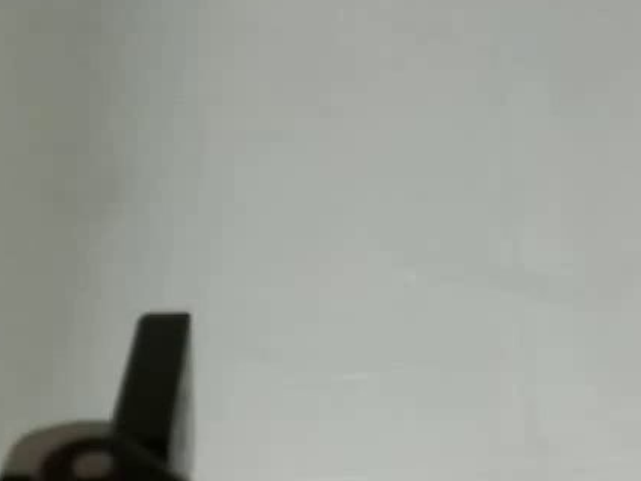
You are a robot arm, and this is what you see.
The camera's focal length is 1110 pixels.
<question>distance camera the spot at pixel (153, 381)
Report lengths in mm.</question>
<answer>It's roughly 132 mm from the lens.</answer>
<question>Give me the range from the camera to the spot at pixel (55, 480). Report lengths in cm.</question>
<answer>The depth is 11 cm.</answer>
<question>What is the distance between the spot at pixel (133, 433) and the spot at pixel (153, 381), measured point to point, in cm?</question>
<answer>Roughly 1 cm.</answer>
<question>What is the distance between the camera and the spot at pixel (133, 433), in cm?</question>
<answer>The depth is 12 cm.</answer>
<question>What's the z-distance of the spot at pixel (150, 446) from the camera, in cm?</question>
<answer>12 cm from the camera.</answer>
